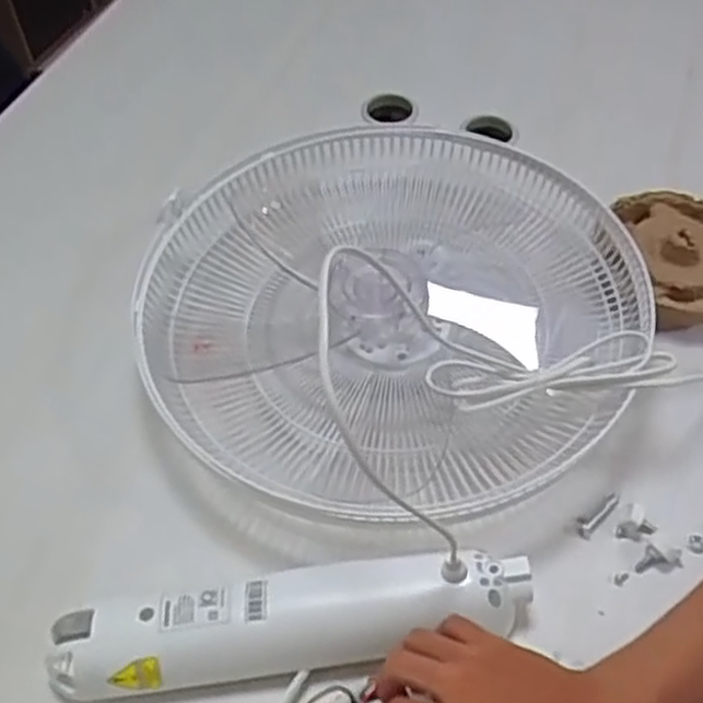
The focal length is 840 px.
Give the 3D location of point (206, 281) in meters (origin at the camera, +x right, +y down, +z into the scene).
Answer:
(-0.136, -0.066, 0.795)

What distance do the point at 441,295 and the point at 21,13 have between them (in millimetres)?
1664

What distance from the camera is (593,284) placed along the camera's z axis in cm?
77.2

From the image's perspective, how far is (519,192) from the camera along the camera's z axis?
83.7 centimetres

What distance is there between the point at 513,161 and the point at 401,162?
4.67 inches

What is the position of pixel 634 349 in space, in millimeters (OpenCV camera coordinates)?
(224, -2, 660)

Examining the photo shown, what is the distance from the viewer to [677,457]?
70.8cm

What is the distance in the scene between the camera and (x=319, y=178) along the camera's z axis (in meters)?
0.87

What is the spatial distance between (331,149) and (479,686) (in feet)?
1.82

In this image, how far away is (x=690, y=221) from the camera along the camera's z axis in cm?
82.4

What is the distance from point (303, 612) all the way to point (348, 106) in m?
1.09

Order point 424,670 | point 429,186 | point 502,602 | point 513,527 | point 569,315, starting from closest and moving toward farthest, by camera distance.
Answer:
point 424,670 < point 502,602 < point 513,527 < point 569,315 < point 429,186

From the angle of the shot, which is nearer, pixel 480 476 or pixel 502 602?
pixel 502 602

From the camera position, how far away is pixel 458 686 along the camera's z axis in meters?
0.50

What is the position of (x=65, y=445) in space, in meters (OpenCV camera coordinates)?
(-0.255, 0.083, 0.770)

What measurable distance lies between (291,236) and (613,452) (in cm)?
37.3

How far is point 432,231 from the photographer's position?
833 millimetres

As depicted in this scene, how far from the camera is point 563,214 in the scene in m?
0.81

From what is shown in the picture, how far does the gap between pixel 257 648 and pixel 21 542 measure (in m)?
0.26

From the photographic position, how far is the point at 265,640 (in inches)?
23.53

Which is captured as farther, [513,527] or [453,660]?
[513,527]

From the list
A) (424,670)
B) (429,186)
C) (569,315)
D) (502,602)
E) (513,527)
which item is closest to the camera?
(424,670)

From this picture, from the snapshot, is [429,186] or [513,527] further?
[429,186]
